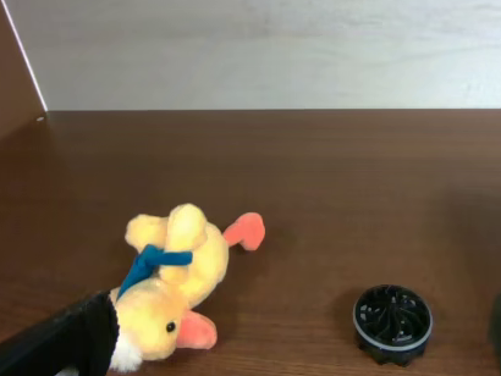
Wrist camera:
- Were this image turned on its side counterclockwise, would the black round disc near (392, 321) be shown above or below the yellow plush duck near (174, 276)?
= above
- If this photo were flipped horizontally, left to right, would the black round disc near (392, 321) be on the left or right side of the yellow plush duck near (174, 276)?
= left
